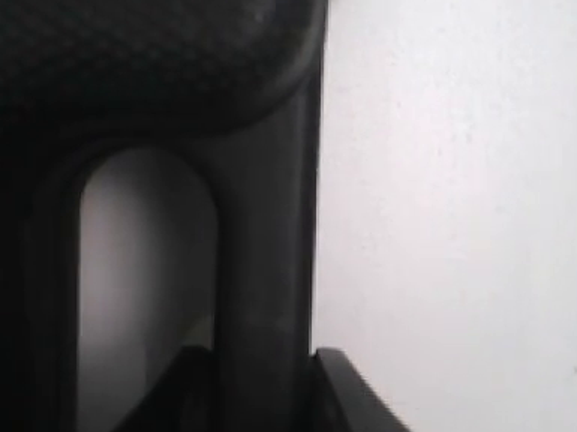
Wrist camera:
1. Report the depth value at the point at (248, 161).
9.4 cm.
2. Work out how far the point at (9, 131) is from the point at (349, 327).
8.4 cm.
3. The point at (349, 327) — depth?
15.0 cm.
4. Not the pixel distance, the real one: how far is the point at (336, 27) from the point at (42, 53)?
7.5 cm.
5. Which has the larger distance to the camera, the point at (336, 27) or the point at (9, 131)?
The point at (336, 27).
